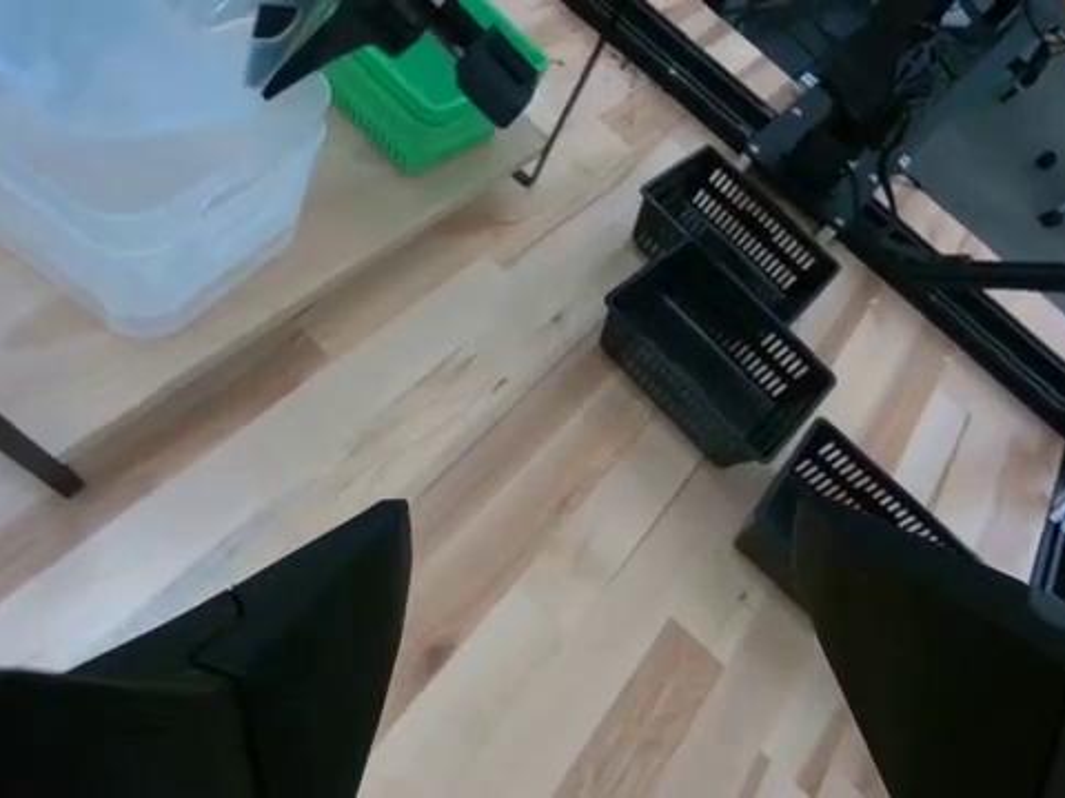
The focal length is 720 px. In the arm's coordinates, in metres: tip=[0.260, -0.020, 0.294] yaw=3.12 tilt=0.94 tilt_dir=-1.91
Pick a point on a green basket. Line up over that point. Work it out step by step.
Green basket: at (400, 98)
Going straight down, the gripper lands at: (318, 734)
Offset right in the picture ≈ -0.016 m, after correcting for the viewing angle (in raw pixels, the point is right of the landing spot)
Offset up in the picture ≈ 0.346 m
Picture right, in the arm's axes = (cos(yaw), sin(yaw)) = (cos(3.12), sin(3.12)) = (-1.000, 0.022)
Picture up, in the arm's axes = (-sin(yaw), cos(yaw)) = (-0.022, -1.000)
Move = offset right × picture right + offset up × picture up = -0.016 × (-1.000, 0.022) + 0.346 × (-0.022, -1.000) = (0.008, -0.346) m
New position = tip + move = (0.260, -0.020) + (0.008, -0.346) = (0.268, -0.366) m
Length of the move = √(0.008² + (-0.346)²) = 0.346 m
Lined up to begin with (within 0.02 m)? 0.346 ≥ 0.02, so no
